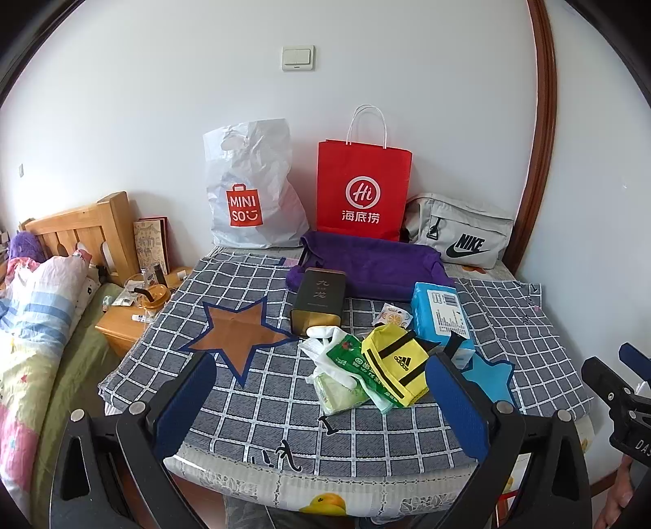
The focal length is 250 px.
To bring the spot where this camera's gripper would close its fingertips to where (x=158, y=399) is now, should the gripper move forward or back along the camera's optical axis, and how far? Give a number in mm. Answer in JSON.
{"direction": "back", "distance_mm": 63}

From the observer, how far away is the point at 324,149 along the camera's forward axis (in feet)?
1.749

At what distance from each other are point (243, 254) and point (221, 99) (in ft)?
1.577

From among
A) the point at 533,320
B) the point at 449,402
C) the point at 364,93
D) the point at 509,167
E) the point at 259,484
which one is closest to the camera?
the point at 449,402

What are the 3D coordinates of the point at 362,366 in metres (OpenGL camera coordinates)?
(0.054, -0.112, -0.321)

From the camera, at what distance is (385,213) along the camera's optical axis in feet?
2.001

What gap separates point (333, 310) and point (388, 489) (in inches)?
10.57

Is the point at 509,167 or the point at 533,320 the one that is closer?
the point at 533,320

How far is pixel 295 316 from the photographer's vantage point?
38.7 cm

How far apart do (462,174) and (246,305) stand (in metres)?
0.715

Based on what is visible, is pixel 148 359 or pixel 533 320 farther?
pixel 533 320

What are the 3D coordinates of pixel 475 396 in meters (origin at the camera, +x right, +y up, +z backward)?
(0.055, -0.041, -0.071)

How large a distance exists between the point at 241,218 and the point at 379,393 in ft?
1.554

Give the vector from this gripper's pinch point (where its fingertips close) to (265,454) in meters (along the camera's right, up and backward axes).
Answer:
(-0.066, -0.170, -0.112)

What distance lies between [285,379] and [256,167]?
427mm

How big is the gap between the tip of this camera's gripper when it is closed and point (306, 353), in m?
0.259

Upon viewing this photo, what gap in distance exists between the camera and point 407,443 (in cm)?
26.3

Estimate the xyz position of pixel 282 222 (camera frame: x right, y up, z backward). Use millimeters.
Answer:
(-93, 144, -581)

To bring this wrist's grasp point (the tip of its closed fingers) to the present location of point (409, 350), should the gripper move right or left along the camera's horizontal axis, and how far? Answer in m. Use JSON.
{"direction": "right", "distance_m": 0.117}

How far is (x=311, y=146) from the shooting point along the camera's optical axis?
629 millimetres

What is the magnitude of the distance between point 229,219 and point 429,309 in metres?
0.487

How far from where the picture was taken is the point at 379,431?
0.918 feet

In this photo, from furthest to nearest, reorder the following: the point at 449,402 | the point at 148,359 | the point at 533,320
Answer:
1. the point at 533,320
2. the point at 148,359
3. the point at 449,402

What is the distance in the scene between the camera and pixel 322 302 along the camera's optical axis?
15.33 inches

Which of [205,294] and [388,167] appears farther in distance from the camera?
[388,167]

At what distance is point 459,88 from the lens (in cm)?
48.0

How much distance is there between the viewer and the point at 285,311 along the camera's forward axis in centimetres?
45.2
